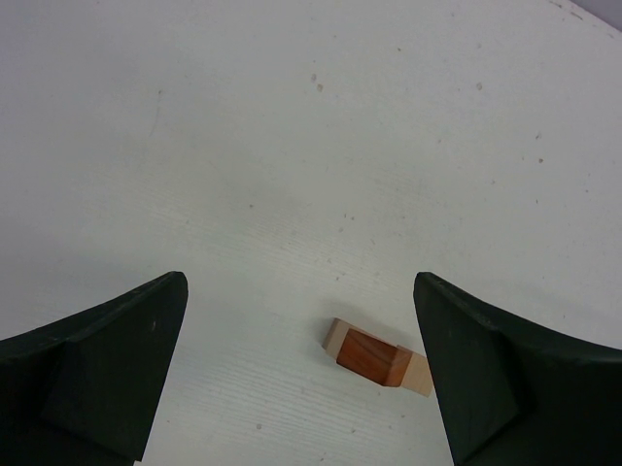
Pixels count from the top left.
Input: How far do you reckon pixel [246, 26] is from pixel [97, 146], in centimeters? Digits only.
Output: 17.2
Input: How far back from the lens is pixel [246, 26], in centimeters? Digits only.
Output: 35.0
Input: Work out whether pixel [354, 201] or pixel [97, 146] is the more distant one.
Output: pixel [354, 201]
